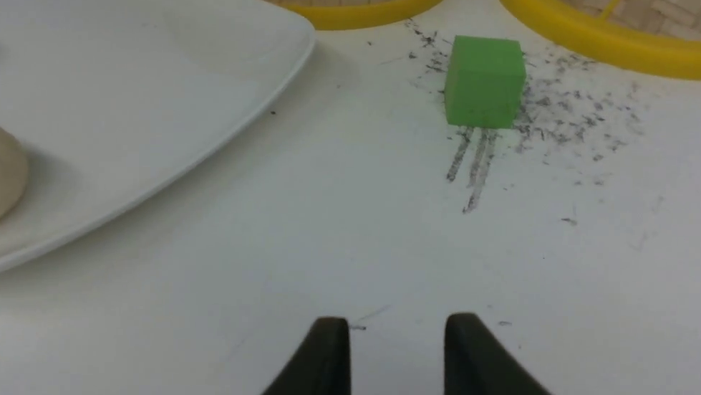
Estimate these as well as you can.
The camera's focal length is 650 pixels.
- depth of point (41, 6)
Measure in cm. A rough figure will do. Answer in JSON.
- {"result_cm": 39}
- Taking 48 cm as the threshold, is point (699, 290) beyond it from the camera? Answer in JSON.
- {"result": false}
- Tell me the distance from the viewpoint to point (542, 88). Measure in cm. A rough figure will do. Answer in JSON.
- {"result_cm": 38}
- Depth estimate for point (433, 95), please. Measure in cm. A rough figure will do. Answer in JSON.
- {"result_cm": 37}
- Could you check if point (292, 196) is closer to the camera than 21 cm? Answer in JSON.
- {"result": false}
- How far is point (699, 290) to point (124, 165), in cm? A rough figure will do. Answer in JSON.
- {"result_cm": 26}
